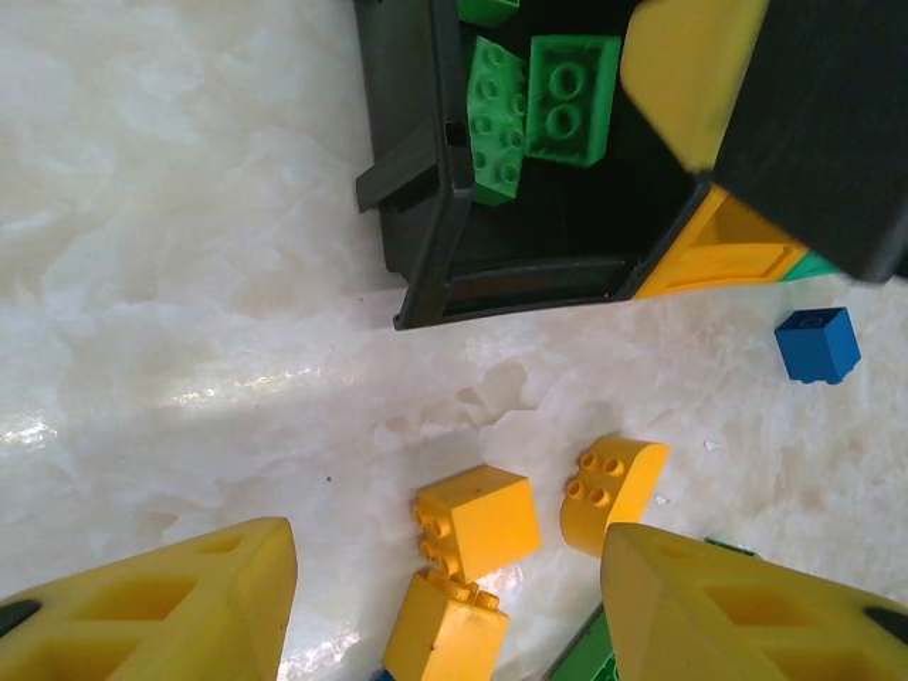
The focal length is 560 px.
Coming at the blue brick seen at column 817, row 344 from the side opposite the gripper: is that from the right or left in the image?
=> right
Which would a tape measure from the camera show a smaller reading for, the yellow brick seen at column 474, row 517 or the blue brick seen at column 817, row 344?
=> the yellow brick
If the blue brick seen at column 817, row 344 swapped spots with whatever lies at the centre of the frame, would the centre item head left or right?
=> right
